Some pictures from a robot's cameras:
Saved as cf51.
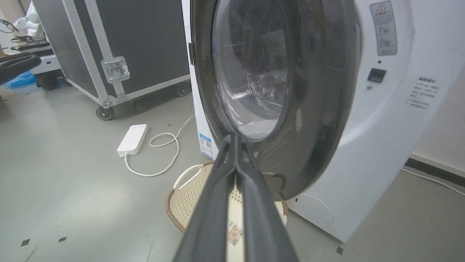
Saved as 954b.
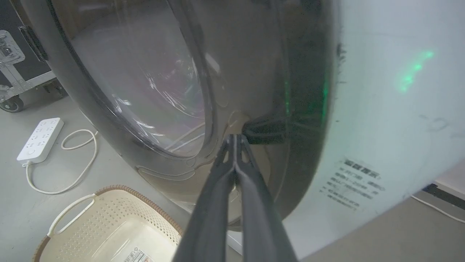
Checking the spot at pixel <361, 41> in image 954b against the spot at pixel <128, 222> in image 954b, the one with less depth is the spot at pixel <361, 41> in image 954b.
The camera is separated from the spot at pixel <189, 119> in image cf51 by 115.7 centimetres.
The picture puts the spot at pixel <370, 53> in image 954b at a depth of 7.9 centimetres.
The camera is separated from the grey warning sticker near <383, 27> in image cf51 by 27.1 centimetres.
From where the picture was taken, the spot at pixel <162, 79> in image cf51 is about 122.8 centimetres away.
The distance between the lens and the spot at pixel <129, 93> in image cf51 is 108.0 centimetres.
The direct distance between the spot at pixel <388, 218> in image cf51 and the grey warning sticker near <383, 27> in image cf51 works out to 63.6 centimetres.
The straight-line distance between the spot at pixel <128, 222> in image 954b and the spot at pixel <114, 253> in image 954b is 8.3 centimetres.
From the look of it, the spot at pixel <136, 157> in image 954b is 33.7 centimetres from the camera.
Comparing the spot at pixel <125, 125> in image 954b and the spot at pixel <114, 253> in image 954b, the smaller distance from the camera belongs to the spot at pixel <125, 125> in image 954b.
